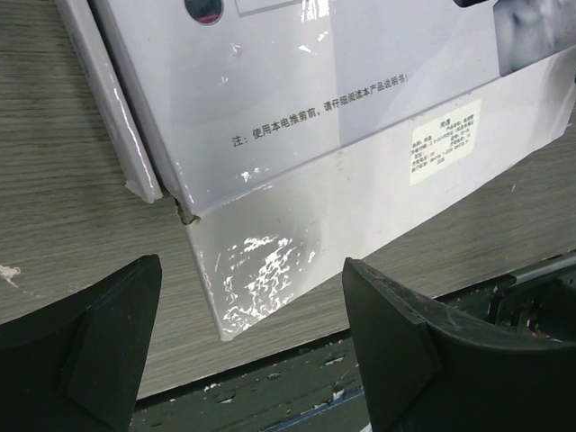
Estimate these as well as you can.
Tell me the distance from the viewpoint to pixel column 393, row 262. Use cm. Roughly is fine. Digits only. 33
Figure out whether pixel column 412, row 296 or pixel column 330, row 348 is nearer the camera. pixel column 412, row 296
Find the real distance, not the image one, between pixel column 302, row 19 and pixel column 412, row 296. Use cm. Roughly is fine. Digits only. 10
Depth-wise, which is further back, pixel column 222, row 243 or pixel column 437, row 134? pixel column 437, row 134
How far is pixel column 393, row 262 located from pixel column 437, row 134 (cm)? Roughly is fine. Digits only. 17
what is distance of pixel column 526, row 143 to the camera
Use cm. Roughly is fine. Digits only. 24
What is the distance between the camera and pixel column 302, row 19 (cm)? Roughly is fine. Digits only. 14
